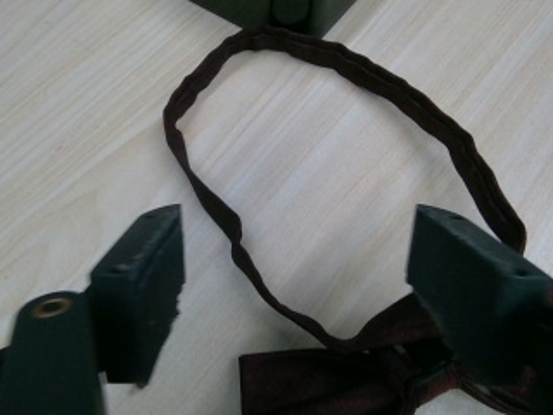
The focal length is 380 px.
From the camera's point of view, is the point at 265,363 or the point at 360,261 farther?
the point at 360,261

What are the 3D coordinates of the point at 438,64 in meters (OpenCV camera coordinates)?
(0.078, -0.069, 0.183)

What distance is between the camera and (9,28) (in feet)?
0.679

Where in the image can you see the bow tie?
(346,370)

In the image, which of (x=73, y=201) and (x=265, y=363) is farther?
(x=73, y=201)

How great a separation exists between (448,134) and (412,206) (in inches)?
1.42

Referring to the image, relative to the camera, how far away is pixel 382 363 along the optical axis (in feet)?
0.386

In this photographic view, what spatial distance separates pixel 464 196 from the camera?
15.7cm

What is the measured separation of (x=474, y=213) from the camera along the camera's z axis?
15.4 centimetres

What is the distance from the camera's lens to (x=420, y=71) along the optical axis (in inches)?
7.17

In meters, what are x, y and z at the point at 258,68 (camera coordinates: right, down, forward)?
(-0.009, -0.069, 0.187)

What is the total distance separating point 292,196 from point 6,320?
0.126m

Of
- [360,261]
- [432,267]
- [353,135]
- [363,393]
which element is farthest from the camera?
[353,135]

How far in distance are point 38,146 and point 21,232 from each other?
0.144 ft

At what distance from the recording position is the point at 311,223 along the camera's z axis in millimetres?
155

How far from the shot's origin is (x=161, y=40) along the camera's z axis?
19.7cm

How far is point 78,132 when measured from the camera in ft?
0.583

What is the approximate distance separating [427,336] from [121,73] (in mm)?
182
